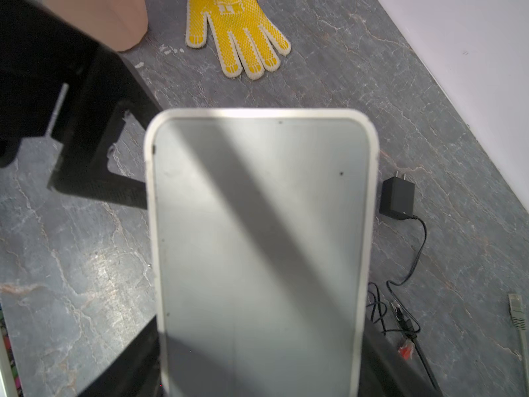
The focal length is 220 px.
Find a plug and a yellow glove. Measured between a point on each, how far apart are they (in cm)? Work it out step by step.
Plug: pixel (398, 189), depth ≈ 31.4 cm
Yellow glove: pixel (244, 32), depth ≈ 37.0 cm
Gap across the image ≈ 32.9 cm
Depth gap = 37.0 − 31.4 = 5.6 cm
Distance = √(gap across the image² + depth gap²) = √(32.9² + 5.6²) = 33.4 cm
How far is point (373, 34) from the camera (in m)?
0.421
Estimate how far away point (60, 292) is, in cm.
25.0
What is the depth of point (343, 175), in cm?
6.7
